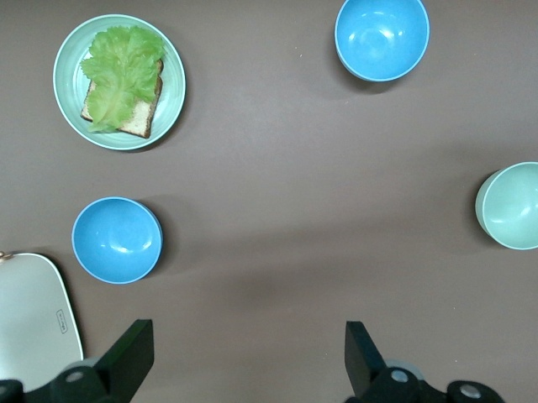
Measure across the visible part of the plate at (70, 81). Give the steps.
Physical size ≈ 19.4 cm
Edge pixels: (53, 82), (185, 82)
Size in the image = 185 − 53 = 132 px
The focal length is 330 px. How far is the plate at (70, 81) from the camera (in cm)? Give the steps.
Depth = focal length × physical size ÷ size in the image = 330 × 19.4 ÷ 132 = 48.5 cm
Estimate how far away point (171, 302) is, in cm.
55.3
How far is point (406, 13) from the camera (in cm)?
47.5
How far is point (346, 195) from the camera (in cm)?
53.1
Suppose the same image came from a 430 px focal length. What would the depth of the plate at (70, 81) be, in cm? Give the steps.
Depth = focal length × physical size ÷ size in the image = 430 × 19.4 ÷ 132 = 63.2 cm
